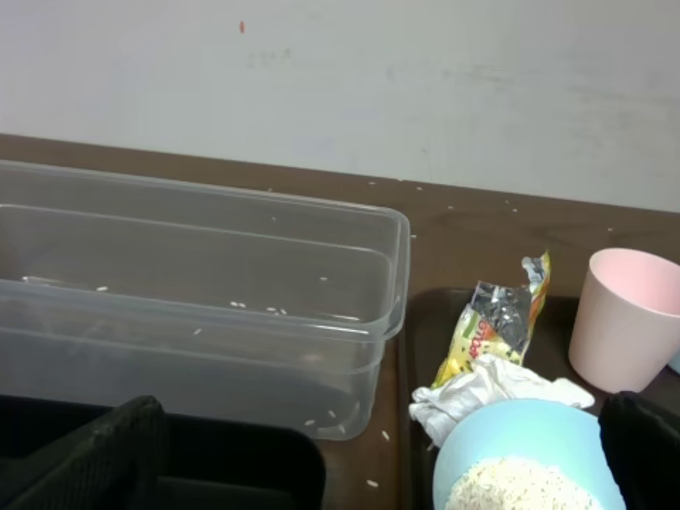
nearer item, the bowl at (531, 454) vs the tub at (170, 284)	the bowl
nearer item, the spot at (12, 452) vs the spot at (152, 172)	the spot at (12, 452)
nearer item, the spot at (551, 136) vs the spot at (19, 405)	the spot at (19, 405)
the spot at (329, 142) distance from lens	59.6 centimetres
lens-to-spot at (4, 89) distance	63.0 centimetres
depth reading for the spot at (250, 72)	56.8 centimetres
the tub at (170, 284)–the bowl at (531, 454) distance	28.7 centimetres
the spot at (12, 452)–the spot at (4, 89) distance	55.1 centimetres
